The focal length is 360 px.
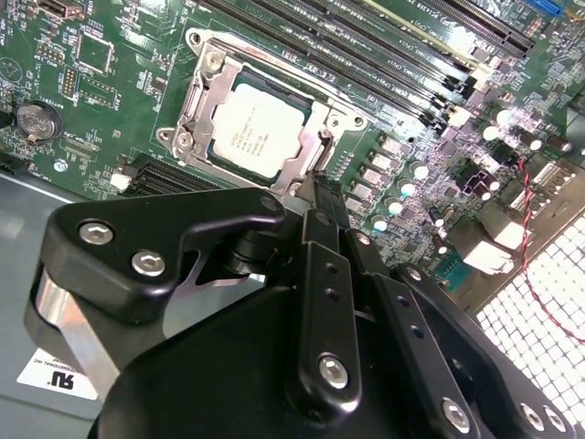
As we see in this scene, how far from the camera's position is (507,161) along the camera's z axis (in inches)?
7.55

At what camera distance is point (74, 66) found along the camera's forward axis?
188mm

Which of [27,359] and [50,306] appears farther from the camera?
[27,359]

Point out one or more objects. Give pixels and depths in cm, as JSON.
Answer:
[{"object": "perforated grille", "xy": [516, 325], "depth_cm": 19.2}]

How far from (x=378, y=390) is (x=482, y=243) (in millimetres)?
159

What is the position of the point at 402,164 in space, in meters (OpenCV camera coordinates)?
(0.065, -0.030, 0.210)

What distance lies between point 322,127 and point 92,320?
15.4 cm

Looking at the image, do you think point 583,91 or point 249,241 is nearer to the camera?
point 249,241

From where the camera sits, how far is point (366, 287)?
0.335ft

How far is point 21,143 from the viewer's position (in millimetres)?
211

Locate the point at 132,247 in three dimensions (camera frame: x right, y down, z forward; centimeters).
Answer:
(-3.3, 0.6, 7.5)

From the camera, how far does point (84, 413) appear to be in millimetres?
142

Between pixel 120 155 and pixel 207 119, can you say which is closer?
pixel 207 119

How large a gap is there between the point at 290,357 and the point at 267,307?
0.016 meters

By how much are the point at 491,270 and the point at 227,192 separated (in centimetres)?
17.5

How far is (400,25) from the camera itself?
17.2 centimetres

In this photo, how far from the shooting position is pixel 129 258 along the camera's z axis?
0.238 feet

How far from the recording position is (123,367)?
65 mm
